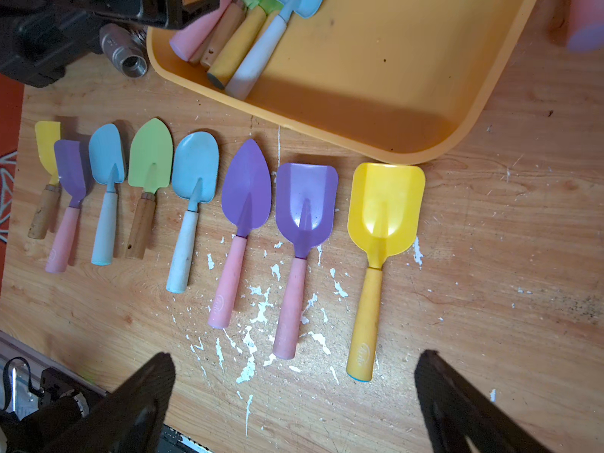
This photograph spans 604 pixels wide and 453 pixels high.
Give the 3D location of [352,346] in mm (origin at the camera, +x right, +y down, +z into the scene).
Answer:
(50, 112, 259)

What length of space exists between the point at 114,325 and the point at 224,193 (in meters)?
0.282

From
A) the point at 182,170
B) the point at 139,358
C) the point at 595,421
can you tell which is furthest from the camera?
the point at 139,358

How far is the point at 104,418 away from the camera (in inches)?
2.55

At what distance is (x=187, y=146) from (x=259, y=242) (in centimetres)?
16.1

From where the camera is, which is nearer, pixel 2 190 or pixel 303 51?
pixel 303 51

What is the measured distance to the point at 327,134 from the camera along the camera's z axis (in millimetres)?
222

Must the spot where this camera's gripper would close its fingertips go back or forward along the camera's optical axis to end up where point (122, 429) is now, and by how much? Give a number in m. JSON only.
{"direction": "back", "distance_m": 0.027}

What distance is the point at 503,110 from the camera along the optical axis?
0.244 meters

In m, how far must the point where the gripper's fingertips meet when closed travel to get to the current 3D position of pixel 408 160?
0.169

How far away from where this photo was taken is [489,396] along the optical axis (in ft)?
0.810

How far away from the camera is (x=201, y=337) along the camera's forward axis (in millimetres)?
347

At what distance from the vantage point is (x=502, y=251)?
0.244m

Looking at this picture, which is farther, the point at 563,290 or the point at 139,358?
the point at 139,358

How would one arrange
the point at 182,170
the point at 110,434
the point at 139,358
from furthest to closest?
the point at 139,358
the point at 182,170
the point at 110,434

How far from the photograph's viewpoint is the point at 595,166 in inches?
8.83

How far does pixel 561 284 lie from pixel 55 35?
71.2cm

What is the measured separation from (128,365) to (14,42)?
50.4 centimetres

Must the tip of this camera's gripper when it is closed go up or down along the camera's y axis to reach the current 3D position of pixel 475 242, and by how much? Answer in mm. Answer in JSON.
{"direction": "up", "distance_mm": 35}

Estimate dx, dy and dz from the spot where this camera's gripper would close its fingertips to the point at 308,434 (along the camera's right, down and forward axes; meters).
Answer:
(0.010, 0.177, 0.205)

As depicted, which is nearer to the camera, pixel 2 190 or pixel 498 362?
pixel 498 362

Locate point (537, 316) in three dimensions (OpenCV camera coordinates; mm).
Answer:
(212, 76, 236)

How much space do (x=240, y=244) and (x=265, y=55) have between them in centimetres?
21.5

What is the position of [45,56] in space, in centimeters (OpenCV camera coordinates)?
(-41.2, -25.4, 38.9)

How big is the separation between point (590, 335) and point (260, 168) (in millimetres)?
344

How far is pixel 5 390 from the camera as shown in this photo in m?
0.468

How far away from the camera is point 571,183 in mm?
229
